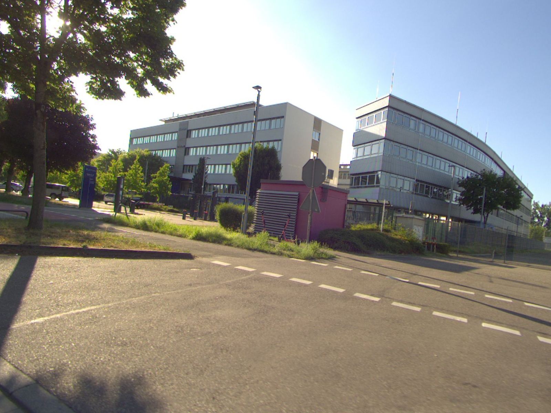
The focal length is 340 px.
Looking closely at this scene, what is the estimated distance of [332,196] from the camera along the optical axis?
18.0 meters

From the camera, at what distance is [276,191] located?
18.0 m

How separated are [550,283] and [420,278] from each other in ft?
17.8

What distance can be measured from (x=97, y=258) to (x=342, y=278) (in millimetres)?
5348

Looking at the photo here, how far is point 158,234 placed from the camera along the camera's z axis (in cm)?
1260

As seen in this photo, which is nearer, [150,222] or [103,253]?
[103,253]

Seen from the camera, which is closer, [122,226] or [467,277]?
[467,277]

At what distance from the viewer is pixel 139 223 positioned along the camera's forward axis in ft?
46.3

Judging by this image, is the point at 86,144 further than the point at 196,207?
No

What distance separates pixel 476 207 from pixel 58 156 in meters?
46.0

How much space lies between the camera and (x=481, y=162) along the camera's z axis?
53.9 m

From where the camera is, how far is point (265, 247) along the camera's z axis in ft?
35.4

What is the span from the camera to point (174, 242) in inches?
419

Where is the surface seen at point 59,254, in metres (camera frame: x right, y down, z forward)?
(-4.54, 0.98, 7.24)

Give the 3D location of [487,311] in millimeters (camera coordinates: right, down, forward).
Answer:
(3765, 1807, 5920)

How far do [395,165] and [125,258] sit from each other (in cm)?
3710

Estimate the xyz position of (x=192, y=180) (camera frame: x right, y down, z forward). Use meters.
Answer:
(-15.13, -4.48, 62.66)

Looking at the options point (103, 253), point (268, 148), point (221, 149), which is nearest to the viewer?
point (103, 253)

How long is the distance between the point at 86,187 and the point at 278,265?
23.3m

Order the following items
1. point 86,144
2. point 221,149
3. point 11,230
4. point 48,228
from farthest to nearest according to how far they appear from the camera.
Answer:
point 221,149 > point 86,144 > point 48,228 > point 11,230

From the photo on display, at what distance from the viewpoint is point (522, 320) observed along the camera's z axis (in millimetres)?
5595

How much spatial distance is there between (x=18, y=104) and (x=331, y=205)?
26444 mm

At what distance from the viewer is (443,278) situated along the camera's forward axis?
29.2ft
